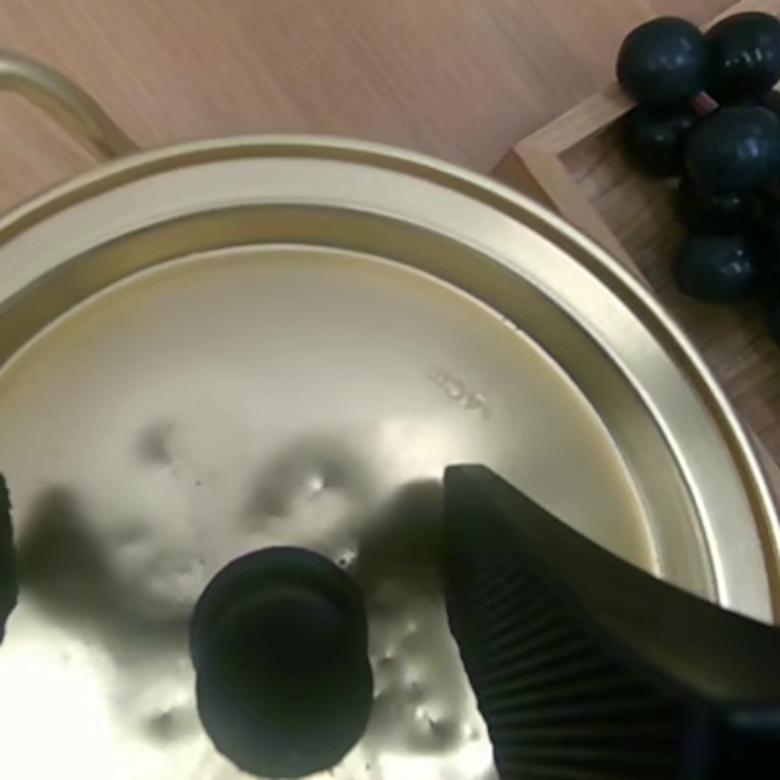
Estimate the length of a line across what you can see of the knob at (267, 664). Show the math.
Real size ≈ 2.3 cm
Edge pixels: (194, 672), (368, 654)
Apparent size = √((368 − 194)² + (672 − 654)²) = 175 px
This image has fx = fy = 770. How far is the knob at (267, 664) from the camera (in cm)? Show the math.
Depth = focal length × real size / apparent size = 770 × 2.3 / 175 = 10.1 cm
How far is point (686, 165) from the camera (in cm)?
18.3
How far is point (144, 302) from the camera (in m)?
0.136
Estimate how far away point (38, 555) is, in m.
0.127
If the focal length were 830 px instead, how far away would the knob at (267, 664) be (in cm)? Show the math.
Depth = focal length × real size / apparent size = 830 × 2.3 / 175 = 10.9 cm
